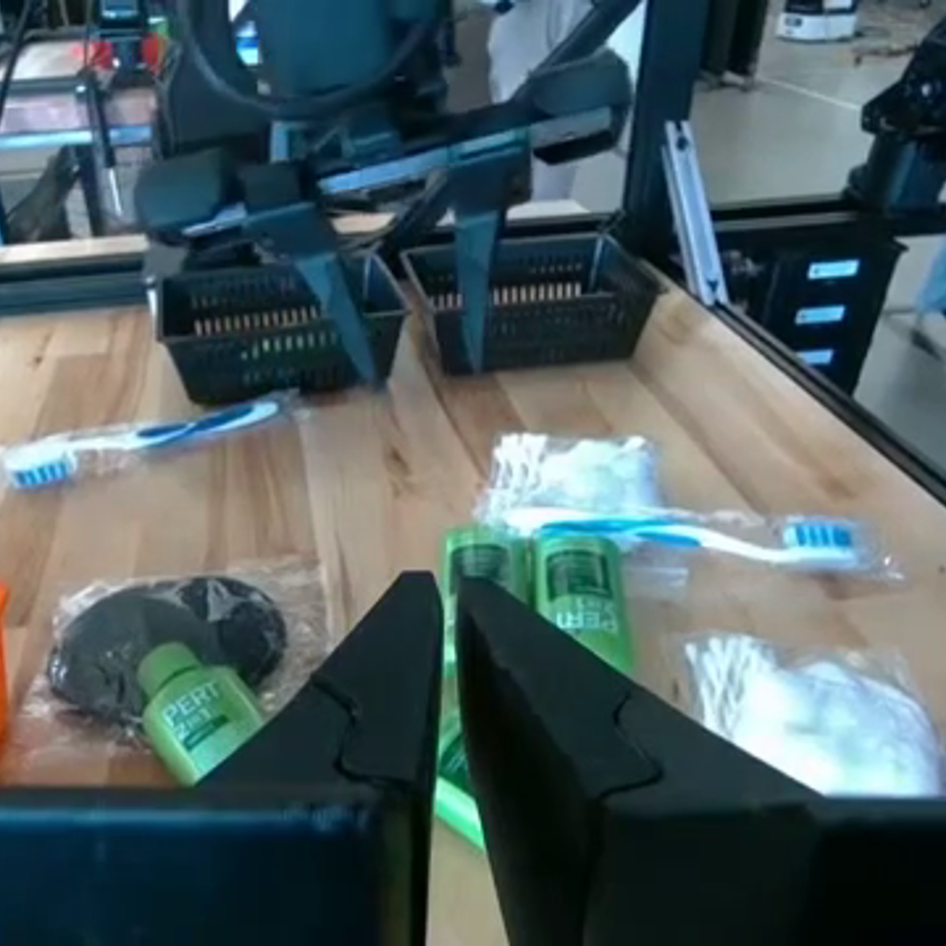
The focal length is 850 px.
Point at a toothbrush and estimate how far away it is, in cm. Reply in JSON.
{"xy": [43, 463], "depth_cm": 47.2}
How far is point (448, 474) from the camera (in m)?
0.47
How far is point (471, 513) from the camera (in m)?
0.44
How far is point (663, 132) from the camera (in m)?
0.67
